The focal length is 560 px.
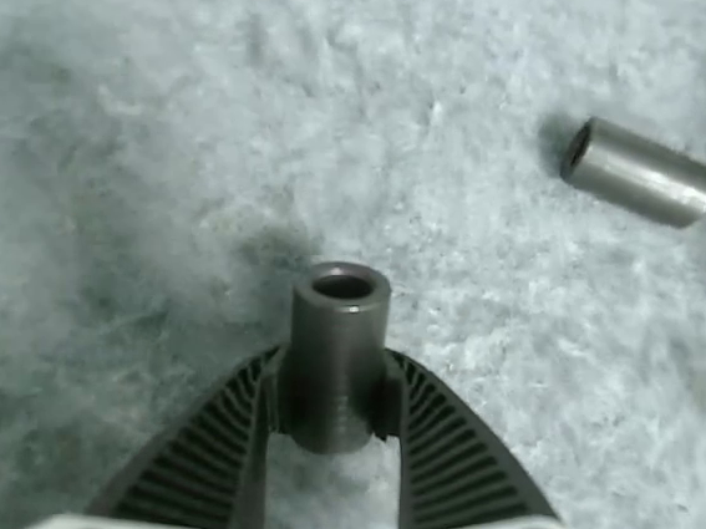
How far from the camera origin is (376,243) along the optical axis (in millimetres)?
140

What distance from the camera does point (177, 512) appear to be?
0.077 metres

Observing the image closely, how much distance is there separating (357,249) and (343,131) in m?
0.033

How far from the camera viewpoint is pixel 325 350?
0.324ft

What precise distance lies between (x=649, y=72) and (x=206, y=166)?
0.129 meters

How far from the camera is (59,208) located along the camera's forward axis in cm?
13.5

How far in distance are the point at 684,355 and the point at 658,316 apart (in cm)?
1.1

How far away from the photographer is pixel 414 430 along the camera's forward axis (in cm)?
9.7

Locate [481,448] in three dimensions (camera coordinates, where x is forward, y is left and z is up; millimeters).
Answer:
(91, -21, -30)

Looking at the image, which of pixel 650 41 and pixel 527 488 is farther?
pixel 650 41

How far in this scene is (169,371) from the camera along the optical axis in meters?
0.127

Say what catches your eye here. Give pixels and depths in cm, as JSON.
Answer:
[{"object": "loose sleeve", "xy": [639, 172], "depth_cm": 13.7}, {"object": "held sleeve", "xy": [339, 355], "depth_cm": 9.9}]

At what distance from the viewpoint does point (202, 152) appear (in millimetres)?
142

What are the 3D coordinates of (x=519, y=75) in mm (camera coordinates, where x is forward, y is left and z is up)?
(158, -47, 54)

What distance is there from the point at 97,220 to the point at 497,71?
4.44 inches

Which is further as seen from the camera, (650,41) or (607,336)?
(650,41)

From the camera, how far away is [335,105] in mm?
149

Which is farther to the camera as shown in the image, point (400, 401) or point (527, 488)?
point (400, 401)
